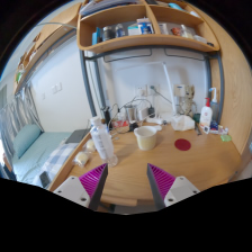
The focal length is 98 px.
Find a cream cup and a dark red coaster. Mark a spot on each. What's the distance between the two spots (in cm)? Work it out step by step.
Cream cup: pixel (146, 137), depth ≈ 43.2 cm
Dark red coaster: pixel (182, 144), depth ≈ 44.4 cm
Difference across the image ≈ 20.6 cm
Depth difference = 44.4 − 43.2 = 1.2 cm
Distance = √(difference across the image² + depth difference²) = √(20.6² + 1.2²) = 20.6 cm
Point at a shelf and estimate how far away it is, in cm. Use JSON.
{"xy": [144, 43], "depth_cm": 37.2}
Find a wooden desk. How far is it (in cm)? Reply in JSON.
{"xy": [135, 166], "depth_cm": 38.7}
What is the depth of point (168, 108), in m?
0.672
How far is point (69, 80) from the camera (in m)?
0.742
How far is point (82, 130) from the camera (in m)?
0.963
